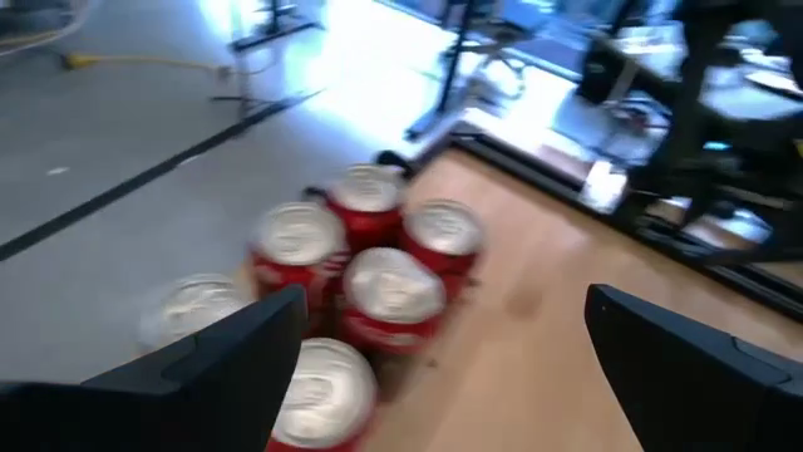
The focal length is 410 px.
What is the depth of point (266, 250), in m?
0.250
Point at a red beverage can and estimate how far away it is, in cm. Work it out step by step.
Pixel: (299, 255)
Edge pixels: (253, 240), (337, 275)
Apparent span = √((337 - 253)² + (275 - 240)²) = 91 px
Actual span ≈ 5.7 cm
Depth = focal length × actual span / apparent span = 410 × 5.7 / 91 = 25.7 cm
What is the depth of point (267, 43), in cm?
277.4
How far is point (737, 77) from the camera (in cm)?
101.6
